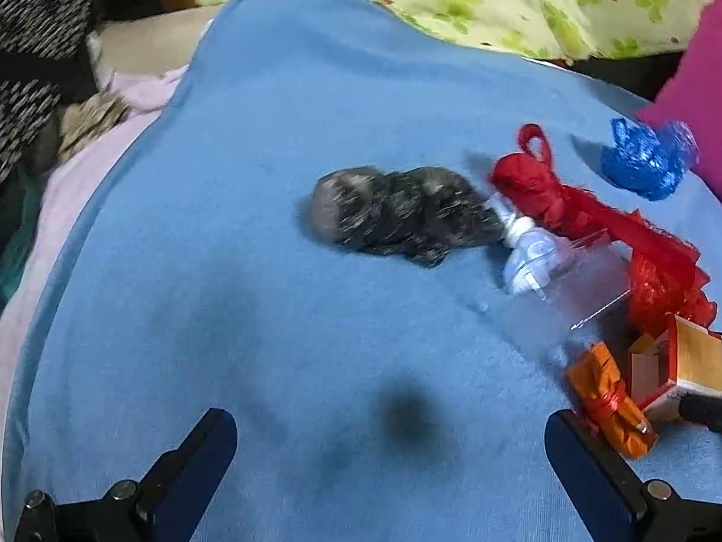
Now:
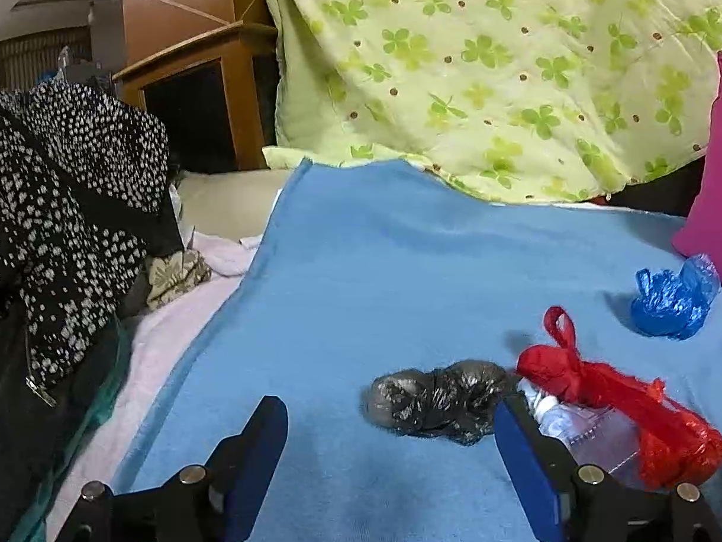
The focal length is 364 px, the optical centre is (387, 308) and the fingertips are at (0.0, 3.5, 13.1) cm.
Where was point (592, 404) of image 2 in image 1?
[574, 233]
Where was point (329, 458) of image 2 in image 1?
[263, 283]
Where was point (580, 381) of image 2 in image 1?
[563, 202]
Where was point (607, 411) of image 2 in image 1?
[593, 241]
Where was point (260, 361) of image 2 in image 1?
[181, 177]
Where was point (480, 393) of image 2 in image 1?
[447, 201]
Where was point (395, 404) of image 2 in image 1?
[345, 207]
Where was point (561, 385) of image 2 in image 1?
[541, 204]
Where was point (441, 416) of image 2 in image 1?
[401, 225]
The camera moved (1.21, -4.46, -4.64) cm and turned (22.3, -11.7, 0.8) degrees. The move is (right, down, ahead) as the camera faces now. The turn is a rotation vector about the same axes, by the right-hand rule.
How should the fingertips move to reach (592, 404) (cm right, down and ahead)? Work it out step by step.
Same point in image 1: (574, 233)
Lens distortion: too large to triangulate
Estimated depth ≈ 23.9 cm
Right of the camera ≈ 15.6 cm
Down from the camera ≈ 7.3 cm
From the fingertips = (right, down, depth) − fingertips = (15.6, 7.3, 23.9) − (0.0, 3.5, 13.1) = (15.6, 3.8, 10.8) cm
Is that point where the fingertips would close? no
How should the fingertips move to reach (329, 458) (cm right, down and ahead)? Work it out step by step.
Same point in image 1: (263, 283)
Lens distortion: too large to triangulate
Estimated depth ≈ 25.9 cm
Right of the camera ≈ -4.4 cm
Down from the camera ≈ 11.4 cm
From the fingertips = (right, down, depth) − fingertips = (-4.4, 11.4, 25.9) − (0.0, 3.5, 13.1) = (-4.4, 7.9, 12.8) cm
Is that point where the fingertips would close? no
